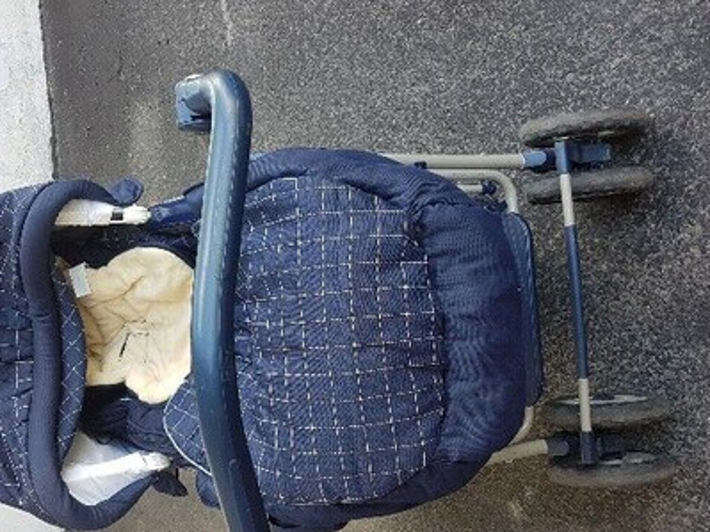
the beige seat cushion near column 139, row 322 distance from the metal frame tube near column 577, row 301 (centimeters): 63.0
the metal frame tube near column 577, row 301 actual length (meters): 0.451
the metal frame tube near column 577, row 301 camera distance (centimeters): 209.7
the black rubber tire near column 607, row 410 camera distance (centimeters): 213.4
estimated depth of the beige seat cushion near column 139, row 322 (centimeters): 218.1
